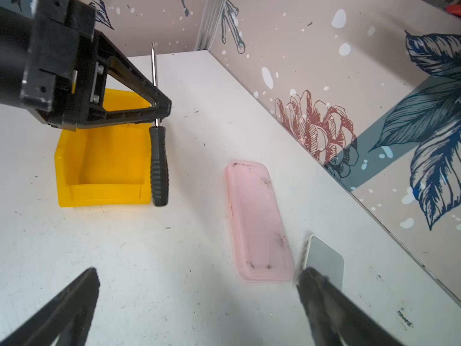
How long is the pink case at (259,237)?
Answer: around 7.8 in
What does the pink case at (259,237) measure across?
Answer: around 3.6 in
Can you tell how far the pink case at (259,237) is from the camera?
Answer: around 12.8 in
